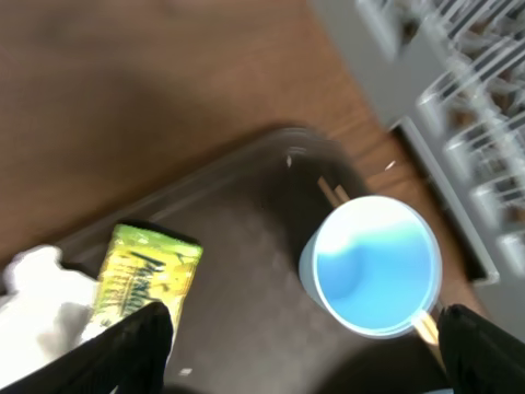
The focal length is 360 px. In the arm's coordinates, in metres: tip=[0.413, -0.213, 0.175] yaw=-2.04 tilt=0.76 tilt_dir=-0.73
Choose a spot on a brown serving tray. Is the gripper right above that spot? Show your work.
Brown serving tray: pixel (260, 344)
Spot straight below the gripper: (249, 305)
Offset right in the picture ~ 0.010 m
Offset up in the picture ~ -0.026 m
Picture right, in the arm's axes = (cos(yaw), sin(yaw)) = (cos(-2.04), sin(-2.04)) = (-0.452, -0.892)
Picture up, in the arm's axes = (-sin(yaw), cos(yaw)) = (0.892, -0.452)
Move = offset right * picture right + offset up * picture up = 0.010 * (-0.452, -0.892) + (-0.026) * (0.892, -0.452) = (-0.028, 0.003) m
Target = tip + move = (0.413, -0.213) + (-0.028, 0.003) = (0.385, -0.210) m
Distance to move = sqrt((-0.028)**2 + 0.003**2) = 0.028 m
Lined up (within 0.02 m)? 0.028 >= 0.02, so no
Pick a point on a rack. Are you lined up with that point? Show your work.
Rack: pixel (509, 82)
Spot straight below the gripper: (249, 305)
Offset right in the picture ~ 0.239 m
Offset up in the picture ~ 0.211 m
Picture right, in the arm's axes = (cos(yaw), sin(yaw)) = (cos(-2.04), sin(-2.04)) = (-0.452, -0.892)
Picture up, in the arm's axes = (-sin(yaw), cos(yaw)) = (0.892, -0.452)
Move = offset right * picture right + offset up * picture up = 0.239 * (-0.452, -0.892) + 0.211 * (0.892, -0.452) = (0.080, -0.309) m
Target = tip + move = (0.413, -0.213) + (0.080, -0.309) = (0.493, -0.522) m
Distance to move = sqrt(0.080**2 + (-0.309)**2) = 0.319 m
Lined up (within 0.02 m)? 0.319 >= 0.02, so no
